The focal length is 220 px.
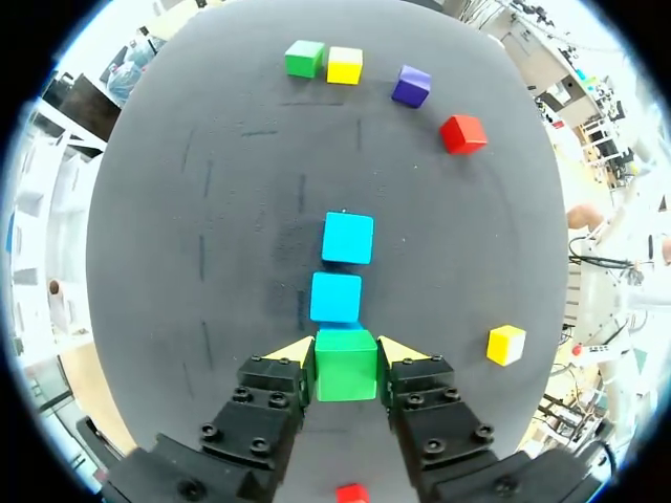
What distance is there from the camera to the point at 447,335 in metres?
0.17

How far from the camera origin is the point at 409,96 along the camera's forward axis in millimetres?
166

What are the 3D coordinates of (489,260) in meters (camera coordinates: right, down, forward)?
(0.140, 0.004, 0.182)

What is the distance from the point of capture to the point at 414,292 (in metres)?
0.17

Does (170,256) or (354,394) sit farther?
(170,256)

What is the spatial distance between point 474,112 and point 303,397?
30.9 cm

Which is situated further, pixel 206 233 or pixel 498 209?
pixel 498 209

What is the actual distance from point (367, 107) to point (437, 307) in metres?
0.19

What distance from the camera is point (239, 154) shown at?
0.519ft

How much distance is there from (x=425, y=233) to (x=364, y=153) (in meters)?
0.08

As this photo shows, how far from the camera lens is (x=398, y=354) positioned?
83mm

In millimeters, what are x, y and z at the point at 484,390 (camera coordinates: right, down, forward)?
(159, 153, 180)

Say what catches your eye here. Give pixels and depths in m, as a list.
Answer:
- green cube (346,366): 0.094 m

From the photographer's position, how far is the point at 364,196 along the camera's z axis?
0.17 meters

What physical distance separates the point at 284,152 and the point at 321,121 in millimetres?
44

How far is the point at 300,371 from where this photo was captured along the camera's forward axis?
75 millimetres

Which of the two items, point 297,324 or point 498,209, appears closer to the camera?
point 297,324

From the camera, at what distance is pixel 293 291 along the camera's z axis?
0.16 m
